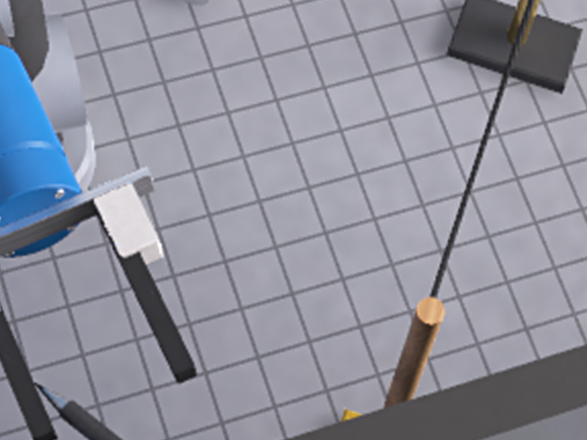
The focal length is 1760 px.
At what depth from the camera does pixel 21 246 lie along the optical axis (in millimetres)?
915

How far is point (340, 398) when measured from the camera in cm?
118.8

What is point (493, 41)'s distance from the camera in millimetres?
1292

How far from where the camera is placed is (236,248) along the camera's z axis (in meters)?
1.228

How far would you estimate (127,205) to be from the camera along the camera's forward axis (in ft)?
2.964

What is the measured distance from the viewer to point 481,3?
4.282 ft

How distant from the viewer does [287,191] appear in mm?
1248
